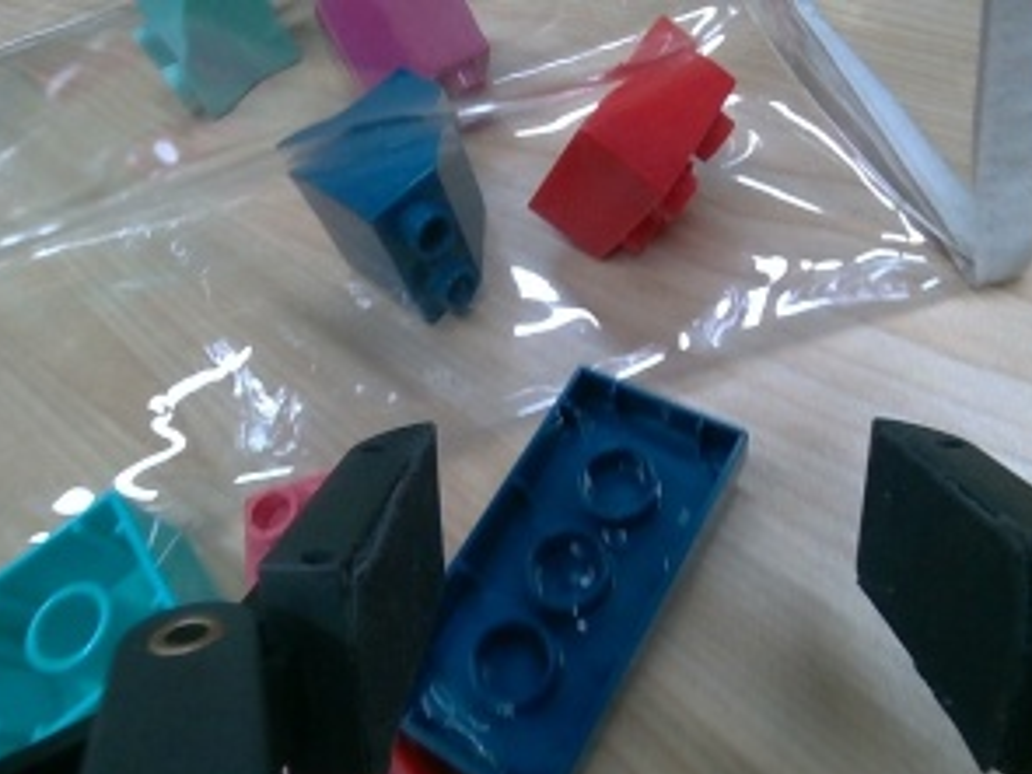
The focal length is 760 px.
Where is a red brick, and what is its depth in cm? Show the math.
Pixel: (634, 159)
Edges: (577, 243), (709, 61)
Size in pixels = sqrt((709 - 577)**2 + (243 - 61)**2) = 225 px
Physical size ~ 4.1 cm
Distance = focal length * physical size / size in pixels = 760 * 4.1 / 225 = 13.8 cm
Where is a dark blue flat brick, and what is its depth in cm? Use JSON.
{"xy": [589, 579], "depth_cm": 11.8}
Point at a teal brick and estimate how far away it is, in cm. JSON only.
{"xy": [47, 632], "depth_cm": 11.6}
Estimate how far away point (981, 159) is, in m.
0.13
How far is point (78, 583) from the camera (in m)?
0.12
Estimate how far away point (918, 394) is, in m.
0.13
